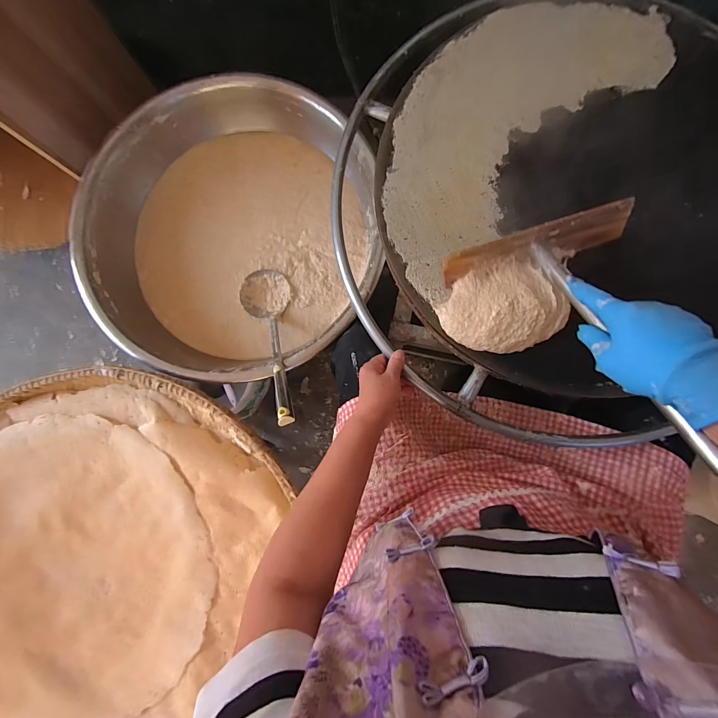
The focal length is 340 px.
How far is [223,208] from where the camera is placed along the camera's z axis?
0.759 m

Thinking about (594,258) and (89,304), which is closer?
(594,258)

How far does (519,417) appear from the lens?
22.34 inches

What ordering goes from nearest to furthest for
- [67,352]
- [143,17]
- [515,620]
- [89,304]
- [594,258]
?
[515,620] < [594,258] < [89,304] < [143,17] < [67,352]

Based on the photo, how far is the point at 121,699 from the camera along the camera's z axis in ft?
2.075

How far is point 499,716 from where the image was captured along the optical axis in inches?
6.76

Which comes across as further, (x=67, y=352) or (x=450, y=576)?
(x=67, y=352)

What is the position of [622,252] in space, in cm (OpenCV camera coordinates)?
(43.9, -17.8, 54.7)

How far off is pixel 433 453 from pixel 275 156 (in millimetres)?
711

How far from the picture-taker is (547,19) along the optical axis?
482mm

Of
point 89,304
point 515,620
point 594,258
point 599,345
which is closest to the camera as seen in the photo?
point 515,620

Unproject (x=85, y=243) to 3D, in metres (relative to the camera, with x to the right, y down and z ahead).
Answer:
(-0.519, -0.221, 0.673)

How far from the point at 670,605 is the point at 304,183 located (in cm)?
82.1

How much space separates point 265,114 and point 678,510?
39.80 inches

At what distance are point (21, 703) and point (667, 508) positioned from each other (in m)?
1.126

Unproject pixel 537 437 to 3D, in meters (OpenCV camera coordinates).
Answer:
(0.251, 0.110, 0.469)

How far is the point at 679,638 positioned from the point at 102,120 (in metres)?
1.139

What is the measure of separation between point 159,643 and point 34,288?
1.052 metres

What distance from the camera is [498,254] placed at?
1.385ft

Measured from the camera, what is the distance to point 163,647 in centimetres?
62.6

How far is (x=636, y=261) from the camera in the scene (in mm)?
534

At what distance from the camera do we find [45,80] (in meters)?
0.639
